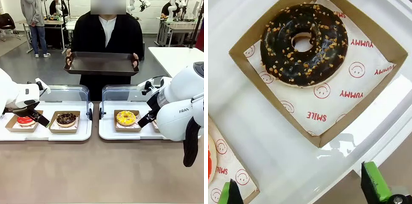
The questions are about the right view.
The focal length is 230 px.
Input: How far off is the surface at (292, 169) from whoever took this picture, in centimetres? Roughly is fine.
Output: 24cm
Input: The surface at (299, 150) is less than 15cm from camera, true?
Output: no
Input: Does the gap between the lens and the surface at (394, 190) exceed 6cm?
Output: yes
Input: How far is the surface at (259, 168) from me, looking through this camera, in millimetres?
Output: 238mm
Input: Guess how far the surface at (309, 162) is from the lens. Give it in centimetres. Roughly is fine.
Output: 24cm
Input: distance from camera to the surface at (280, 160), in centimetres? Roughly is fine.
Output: 24cm
